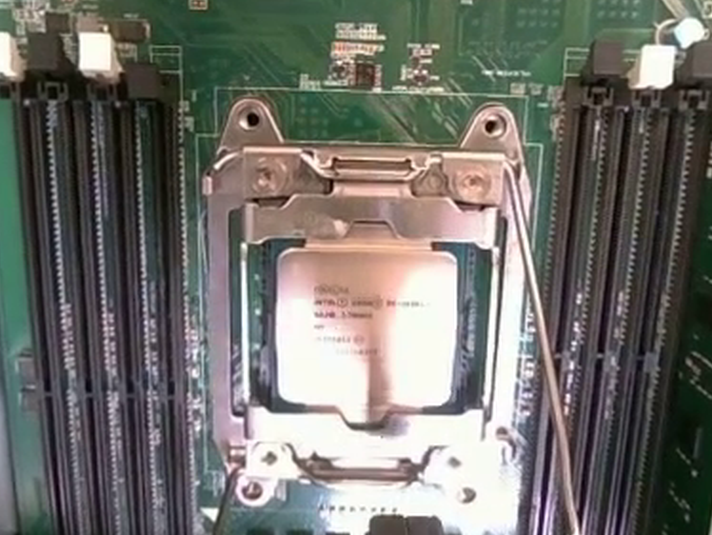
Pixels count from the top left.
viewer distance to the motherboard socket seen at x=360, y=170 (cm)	17.1
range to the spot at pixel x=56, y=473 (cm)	19.2
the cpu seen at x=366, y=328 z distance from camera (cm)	17.8
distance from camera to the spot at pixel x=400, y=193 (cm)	17.2
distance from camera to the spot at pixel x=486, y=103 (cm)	17.5
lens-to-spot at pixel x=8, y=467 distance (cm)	19.4
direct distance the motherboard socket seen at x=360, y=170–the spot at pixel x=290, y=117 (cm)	2.1
